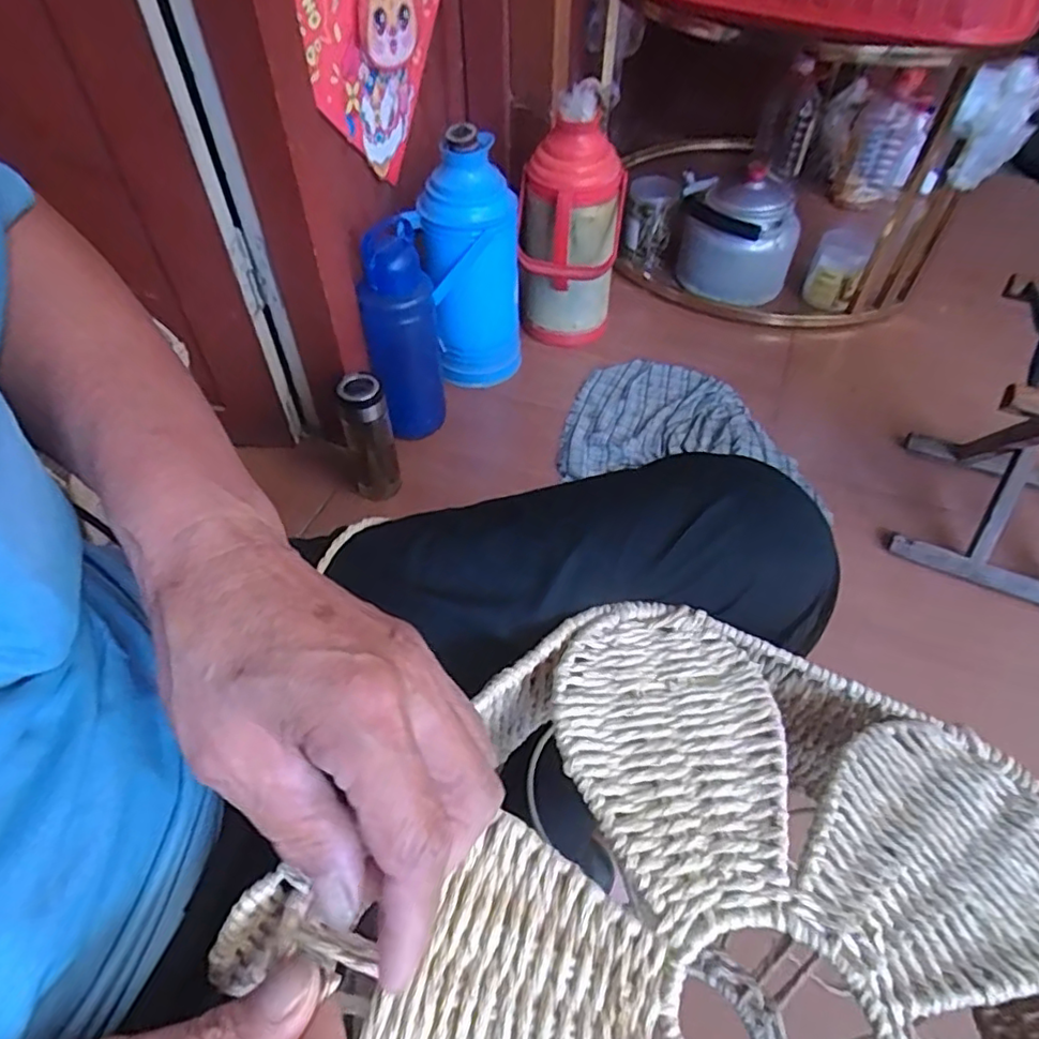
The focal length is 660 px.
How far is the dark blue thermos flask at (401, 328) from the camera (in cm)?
98.4
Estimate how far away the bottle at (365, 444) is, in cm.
93.1
